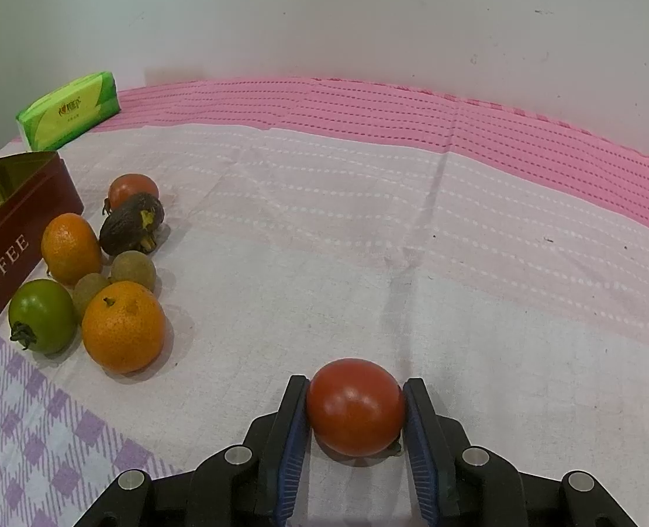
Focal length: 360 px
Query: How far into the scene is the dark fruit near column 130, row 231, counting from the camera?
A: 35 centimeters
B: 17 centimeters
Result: B
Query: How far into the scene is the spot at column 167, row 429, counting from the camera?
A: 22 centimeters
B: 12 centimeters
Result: B
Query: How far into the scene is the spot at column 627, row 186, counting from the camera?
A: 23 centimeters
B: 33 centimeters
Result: A
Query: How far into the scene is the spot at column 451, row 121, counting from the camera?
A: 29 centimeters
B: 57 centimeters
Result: A
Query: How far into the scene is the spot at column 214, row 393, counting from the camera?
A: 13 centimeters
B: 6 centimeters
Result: A
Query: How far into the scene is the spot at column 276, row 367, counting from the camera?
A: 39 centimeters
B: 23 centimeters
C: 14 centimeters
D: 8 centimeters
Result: C
